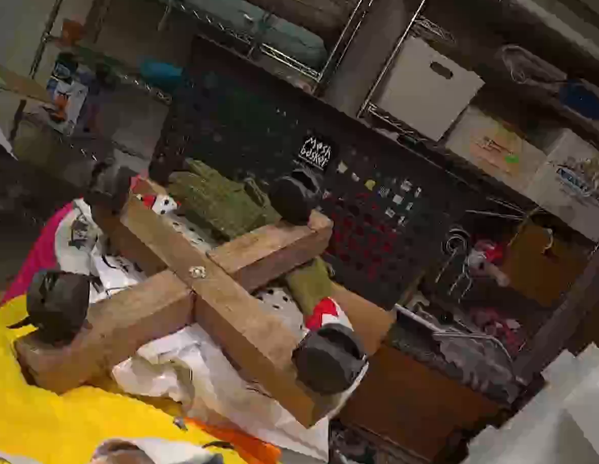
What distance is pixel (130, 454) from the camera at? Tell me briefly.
Its depth is about 11 inches.
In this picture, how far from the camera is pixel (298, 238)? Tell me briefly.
That's 20 inches.
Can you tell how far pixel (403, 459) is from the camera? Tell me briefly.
Somewhere near 72 inches.
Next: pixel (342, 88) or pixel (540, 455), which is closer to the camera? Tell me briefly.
That would be pixel (540, 455).
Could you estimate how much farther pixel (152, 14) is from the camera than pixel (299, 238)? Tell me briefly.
About 72 inches further away.
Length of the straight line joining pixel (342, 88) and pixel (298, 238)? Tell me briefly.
About 78 inches, straight-line.
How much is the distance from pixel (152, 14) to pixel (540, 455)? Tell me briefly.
92 inches or so.
